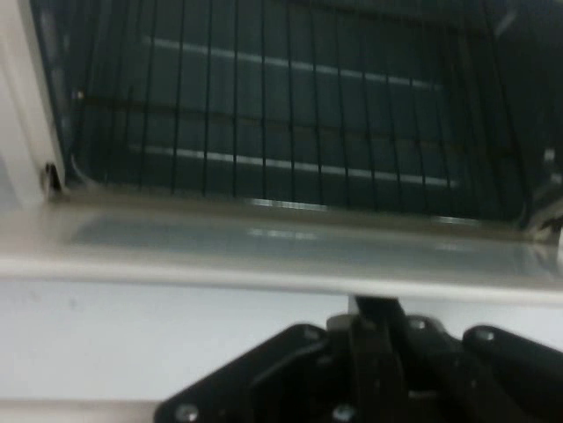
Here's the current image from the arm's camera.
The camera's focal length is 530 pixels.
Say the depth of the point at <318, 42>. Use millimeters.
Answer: about 527 mm
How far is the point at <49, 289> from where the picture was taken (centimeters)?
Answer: about 38.5 cm
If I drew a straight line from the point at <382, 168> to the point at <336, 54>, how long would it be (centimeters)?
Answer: about 12.9 cm
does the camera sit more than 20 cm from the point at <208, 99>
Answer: yes
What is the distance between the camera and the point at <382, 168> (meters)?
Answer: about 0.485 m
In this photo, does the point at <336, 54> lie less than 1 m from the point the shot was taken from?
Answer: yes
